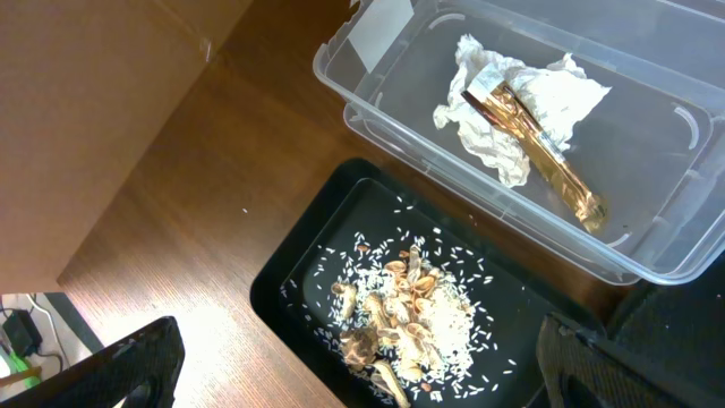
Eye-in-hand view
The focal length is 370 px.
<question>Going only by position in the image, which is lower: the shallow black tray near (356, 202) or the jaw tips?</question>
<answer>The jaw tips</answer>
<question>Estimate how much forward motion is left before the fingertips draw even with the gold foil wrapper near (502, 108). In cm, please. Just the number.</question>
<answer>25.8</answer>
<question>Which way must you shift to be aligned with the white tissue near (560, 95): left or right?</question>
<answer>right</answer>
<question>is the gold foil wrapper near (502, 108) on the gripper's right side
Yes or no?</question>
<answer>Yes</answer>
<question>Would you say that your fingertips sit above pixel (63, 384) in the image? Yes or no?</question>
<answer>Yes</answer>
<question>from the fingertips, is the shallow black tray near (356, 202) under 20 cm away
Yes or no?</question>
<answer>No</answer>
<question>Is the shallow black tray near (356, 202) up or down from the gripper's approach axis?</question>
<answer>down</answer>
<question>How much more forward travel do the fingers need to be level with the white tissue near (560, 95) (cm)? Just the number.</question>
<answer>26.0</answer>
